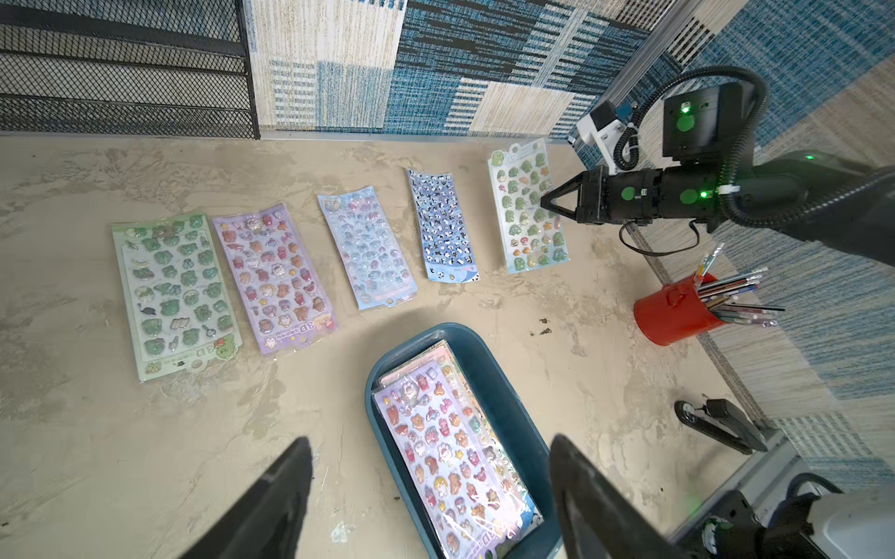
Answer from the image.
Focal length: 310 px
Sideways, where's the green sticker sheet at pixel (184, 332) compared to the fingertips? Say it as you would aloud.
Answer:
left eleven inches
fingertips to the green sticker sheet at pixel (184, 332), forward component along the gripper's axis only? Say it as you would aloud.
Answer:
nine inches
